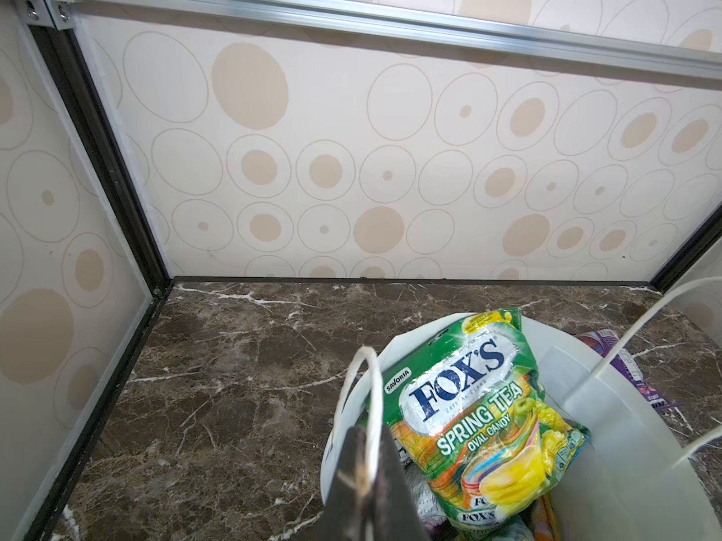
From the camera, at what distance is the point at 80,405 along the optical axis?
44.1cm

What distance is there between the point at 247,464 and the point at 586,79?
0.725 metres

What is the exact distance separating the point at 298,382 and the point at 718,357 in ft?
2.700

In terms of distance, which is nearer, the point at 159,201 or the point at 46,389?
the point at 46,389

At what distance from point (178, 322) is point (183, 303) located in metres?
0.043

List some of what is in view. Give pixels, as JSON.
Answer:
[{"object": "purple snack packet", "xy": [622, 361]}]

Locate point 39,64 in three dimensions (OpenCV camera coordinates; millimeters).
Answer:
(-385, -232, 371)

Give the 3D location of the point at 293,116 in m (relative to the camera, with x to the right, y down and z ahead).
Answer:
(-0.104, -0.224, 0.473)

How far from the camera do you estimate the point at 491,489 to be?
203 millimetres

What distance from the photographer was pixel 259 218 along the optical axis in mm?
574

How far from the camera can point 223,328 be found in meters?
0.526

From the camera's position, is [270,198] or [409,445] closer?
[409,445]

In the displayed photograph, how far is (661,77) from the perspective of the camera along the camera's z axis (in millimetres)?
481

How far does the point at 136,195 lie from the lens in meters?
0.512

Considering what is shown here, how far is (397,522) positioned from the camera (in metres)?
0.061

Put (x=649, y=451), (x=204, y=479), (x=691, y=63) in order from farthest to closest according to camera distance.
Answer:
(x=691, y=63) > (x=204, y=479) > (x=649, y=451)

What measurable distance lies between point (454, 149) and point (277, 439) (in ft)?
1.680

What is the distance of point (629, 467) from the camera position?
7.79 inches
